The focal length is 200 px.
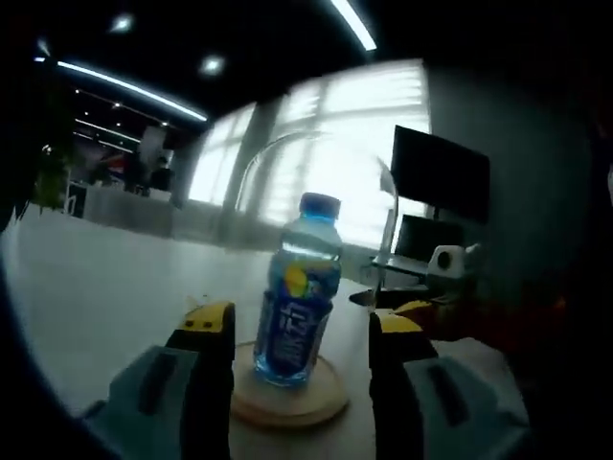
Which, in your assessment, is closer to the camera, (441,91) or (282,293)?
(282,293)

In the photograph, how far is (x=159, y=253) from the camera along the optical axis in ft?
1.760

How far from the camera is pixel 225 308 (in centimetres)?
10.0

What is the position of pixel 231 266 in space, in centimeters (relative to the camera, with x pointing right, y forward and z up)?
(-29.5, 69.3, -16.5)

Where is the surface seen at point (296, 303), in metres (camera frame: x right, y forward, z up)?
(-0.013, 0.165, -0.070)

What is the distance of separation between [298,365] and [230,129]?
12.045ft

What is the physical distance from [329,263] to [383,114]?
175.2 centimetres

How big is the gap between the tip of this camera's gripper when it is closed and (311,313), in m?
0.052

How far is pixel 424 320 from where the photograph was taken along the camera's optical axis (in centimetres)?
18.1

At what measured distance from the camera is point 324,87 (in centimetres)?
202.2

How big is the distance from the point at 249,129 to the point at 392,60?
2161 millimetres

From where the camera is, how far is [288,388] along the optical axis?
16.5cm

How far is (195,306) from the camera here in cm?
32.0

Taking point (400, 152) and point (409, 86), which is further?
point (409, 86)

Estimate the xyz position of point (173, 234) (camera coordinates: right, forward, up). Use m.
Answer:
(-0.668, 0.820, -0.060)

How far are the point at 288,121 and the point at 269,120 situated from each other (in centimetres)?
41.1

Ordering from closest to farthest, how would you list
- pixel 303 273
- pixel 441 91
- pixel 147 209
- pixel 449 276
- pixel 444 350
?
1. pixel 303 273
2. pixel 449 276
3. pixel 444 350
4. pixel 147 209
5. pixel 441 91

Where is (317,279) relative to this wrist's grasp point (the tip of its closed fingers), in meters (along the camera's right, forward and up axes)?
(0.008, 0.044, 0.002)

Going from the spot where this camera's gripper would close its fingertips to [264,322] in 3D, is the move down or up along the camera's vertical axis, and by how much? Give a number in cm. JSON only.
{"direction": "down", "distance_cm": 4.9}

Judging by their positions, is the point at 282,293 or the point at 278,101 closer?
the point at 282,293

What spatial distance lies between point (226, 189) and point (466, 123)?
2.817 metres

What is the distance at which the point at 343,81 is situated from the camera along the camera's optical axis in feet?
6.135

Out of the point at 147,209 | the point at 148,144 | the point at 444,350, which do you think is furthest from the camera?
the point at 148,144

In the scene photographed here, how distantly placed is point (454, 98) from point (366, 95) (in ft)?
2.837

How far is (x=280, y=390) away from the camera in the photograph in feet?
0.523

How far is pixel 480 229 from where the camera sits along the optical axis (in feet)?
2.816

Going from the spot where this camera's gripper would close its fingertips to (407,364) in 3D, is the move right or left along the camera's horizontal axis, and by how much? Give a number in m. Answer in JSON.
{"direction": "right", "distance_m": 0.039}
